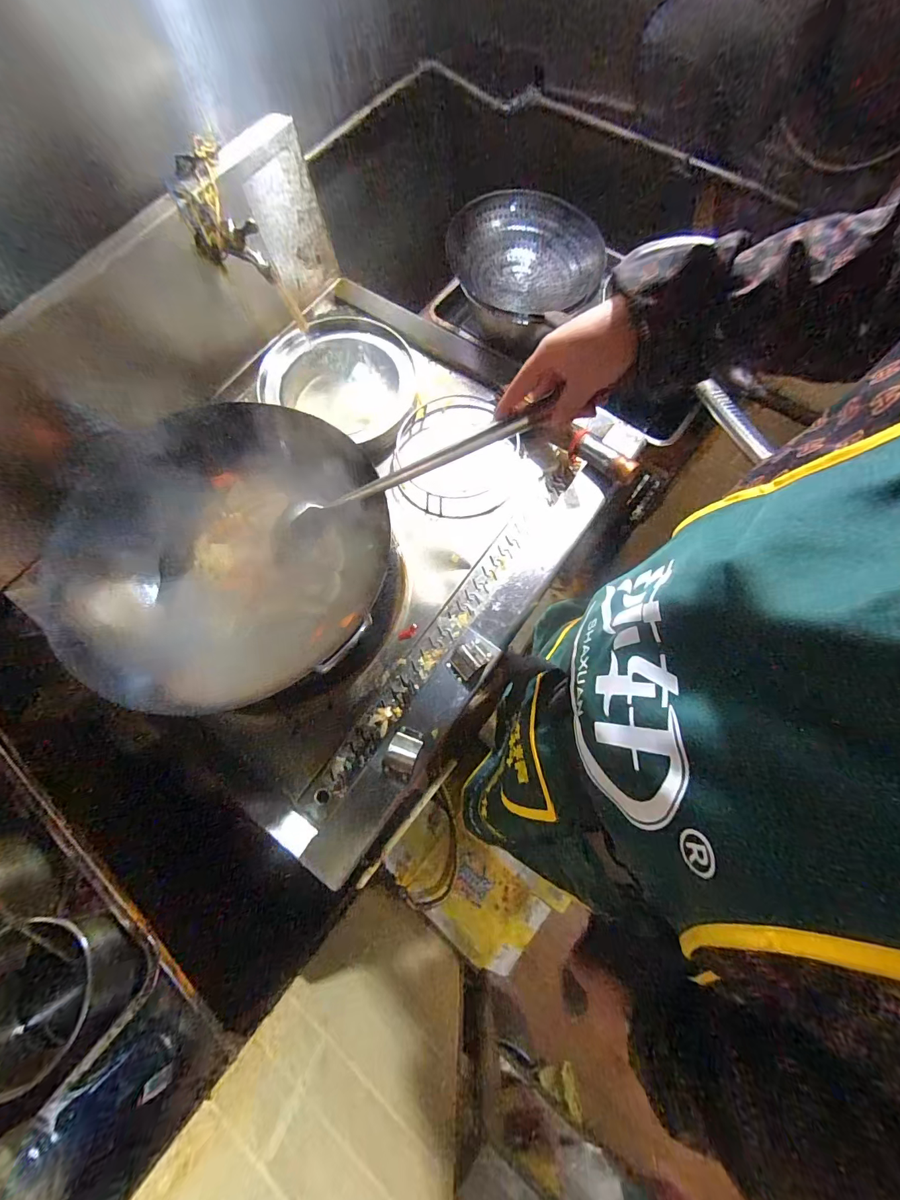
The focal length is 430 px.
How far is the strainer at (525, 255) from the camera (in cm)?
86.1
